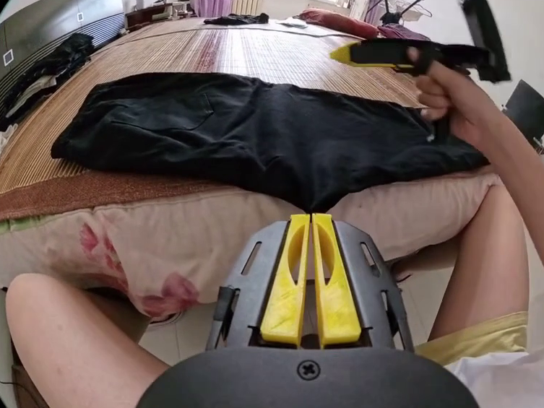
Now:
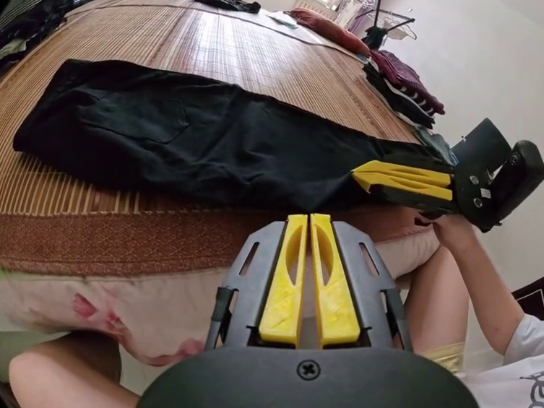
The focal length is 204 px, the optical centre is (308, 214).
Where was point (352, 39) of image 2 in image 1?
[365, 26]
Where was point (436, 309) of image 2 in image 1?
[488, 271]
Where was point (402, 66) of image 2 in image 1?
[412, 34]
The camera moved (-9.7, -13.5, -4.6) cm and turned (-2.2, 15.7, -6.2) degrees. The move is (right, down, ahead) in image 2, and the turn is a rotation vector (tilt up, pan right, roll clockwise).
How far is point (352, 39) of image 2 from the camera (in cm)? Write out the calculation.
Same point in image 1: (365, 26)
Lens distortion: too large to triangulate
Estimated depth ≈ 168.1 cm
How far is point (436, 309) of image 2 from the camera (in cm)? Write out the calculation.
Same point in image 1: (488, 271)
Lens distortion: too large to triangulate
Estimated depth ≈ 54.0 cm
